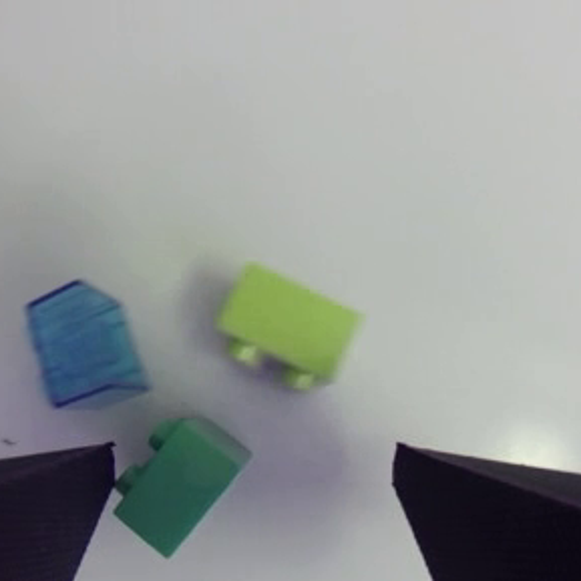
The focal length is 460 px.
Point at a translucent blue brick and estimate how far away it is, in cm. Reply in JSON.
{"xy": [91, 370], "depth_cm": 11.3}
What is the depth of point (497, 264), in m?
0.140
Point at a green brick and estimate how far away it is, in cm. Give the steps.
Pixel: (171, 485)
Edge pixels: (152, 460), (210, 506)
Size in pixels = sqrt((210 - 152)**2 + (506 - 460)**2) = 74 px
Physical size ~ 1.8 cm
Distance from the camera = focal length * physical size / size in pixels = 460 * 1.8 / 74 = 11.2 cm
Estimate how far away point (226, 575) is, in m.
0.132
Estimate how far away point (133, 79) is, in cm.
16.0
